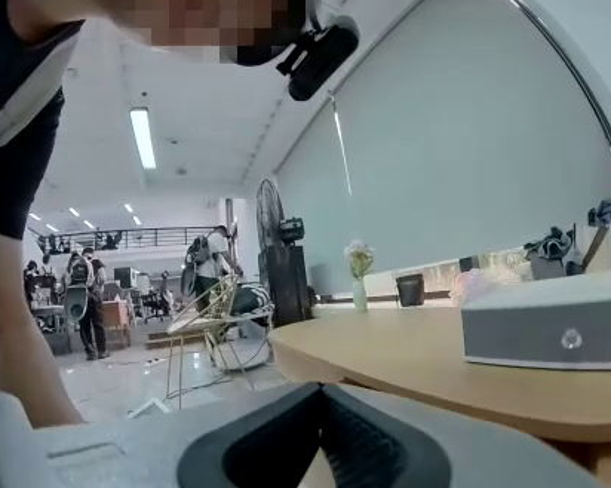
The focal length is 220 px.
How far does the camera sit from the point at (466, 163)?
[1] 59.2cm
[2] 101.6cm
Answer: [2] 101.6cm
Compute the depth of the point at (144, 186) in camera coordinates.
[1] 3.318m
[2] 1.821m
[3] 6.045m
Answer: [1] 3.318m
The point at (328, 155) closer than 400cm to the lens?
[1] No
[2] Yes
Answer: [2] Yes
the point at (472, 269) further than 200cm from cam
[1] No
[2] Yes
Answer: [1] No
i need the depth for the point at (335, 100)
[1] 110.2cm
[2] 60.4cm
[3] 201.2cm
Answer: [3] 201.2cm
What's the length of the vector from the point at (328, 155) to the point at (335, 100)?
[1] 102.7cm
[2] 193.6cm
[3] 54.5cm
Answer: [3] 54.5cm
